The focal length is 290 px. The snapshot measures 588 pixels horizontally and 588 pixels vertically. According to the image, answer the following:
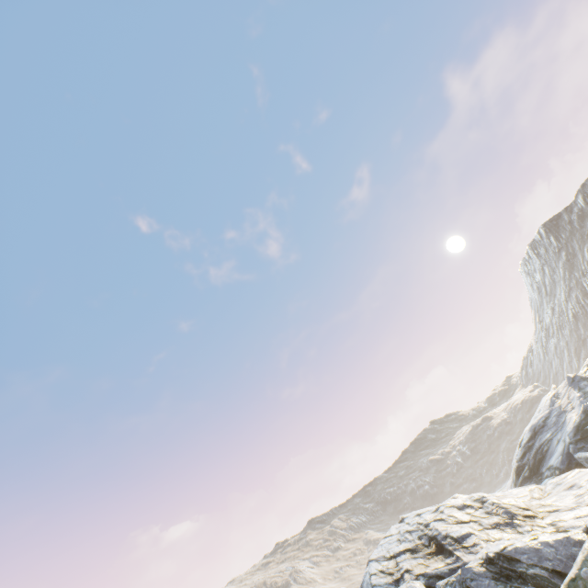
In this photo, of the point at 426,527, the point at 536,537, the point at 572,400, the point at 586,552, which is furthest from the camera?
the point at 572,400

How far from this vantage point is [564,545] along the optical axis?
10188 mm

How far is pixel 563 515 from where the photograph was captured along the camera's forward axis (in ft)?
46.8

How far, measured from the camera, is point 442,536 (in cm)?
1561

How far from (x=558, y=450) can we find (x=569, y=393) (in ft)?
17.8

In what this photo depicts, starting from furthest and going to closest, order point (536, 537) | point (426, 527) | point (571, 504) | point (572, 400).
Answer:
point (572, 400), point (426, 527), point (571, 504), point (536, 537)

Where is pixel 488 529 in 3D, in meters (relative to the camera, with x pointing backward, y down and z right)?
(-15.22, 12.20, 10.06)

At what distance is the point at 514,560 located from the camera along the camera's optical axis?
1052 centimetres

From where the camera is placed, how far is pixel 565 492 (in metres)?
17.0

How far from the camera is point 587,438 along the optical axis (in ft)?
67.1

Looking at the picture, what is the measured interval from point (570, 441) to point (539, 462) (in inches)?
255

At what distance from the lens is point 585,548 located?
8.52 metres

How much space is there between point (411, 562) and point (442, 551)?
172 cm

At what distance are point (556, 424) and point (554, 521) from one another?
49.8 feet

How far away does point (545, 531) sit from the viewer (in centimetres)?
1191

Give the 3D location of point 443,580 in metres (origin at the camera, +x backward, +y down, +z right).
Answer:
(-12.19, 11.86, 6.19)

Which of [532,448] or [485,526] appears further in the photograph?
[532,448]

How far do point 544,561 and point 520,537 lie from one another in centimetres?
227

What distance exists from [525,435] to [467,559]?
872 inches

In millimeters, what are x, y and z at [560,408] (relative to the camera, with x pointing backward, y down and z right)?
(-25938, 10091, 23546)

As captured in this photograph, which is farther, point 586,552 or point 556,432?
point 556,432

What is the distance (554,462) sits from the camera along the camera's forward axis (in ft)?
75.2
